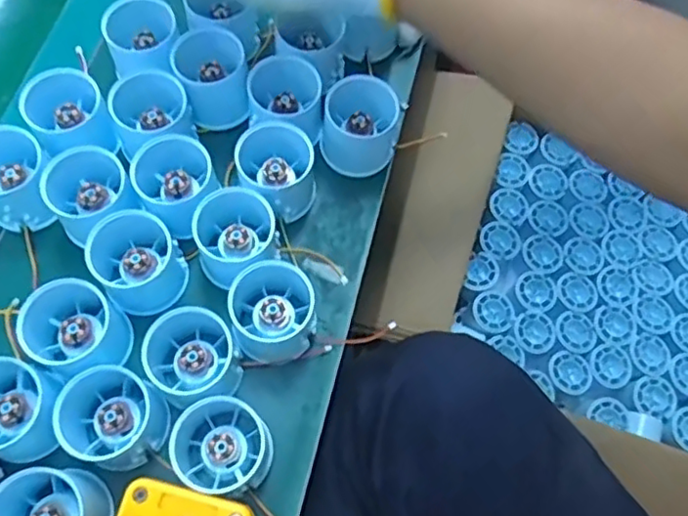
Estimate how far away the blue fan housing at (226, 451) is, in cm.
37.1
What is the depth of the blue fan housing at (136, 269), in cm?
40.7
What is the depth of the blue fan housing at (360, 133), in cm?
45.2
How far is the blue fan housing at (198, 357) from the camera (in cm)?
39.1
